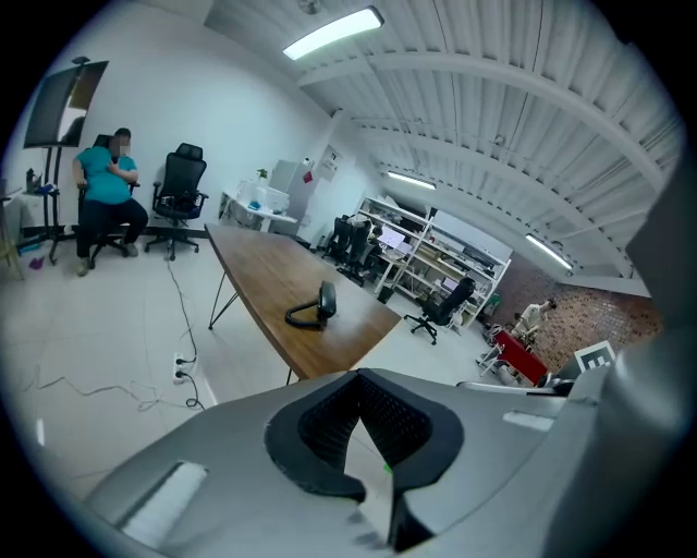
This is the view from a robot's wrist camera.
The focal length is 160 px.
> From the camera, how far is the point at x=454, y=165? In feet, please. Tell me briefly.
The point at x=454, y=165 lies at roughly 7.1 ft from the camera.
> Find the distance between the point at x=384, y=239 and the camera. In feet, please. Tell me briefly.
The camera is separated from the point at x=384, y=239 by 10.9 ft.
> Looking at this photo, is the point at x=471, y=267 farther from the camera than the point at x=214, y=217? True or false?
True.
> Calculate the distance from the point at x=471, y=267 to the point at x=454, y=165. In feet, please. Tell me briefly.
The point at x=454, y=165 lies at a distance from the point at x=471, y=267 of about 6.3 ft.
